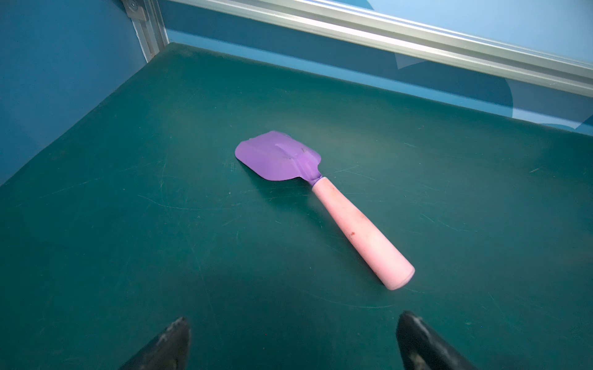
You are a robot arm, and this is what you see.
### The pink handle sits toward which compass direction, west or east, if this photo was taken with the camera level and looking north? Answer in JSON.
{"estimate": "east"}

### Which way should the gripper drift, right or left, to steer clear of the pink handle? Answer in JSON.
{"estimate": "left"}

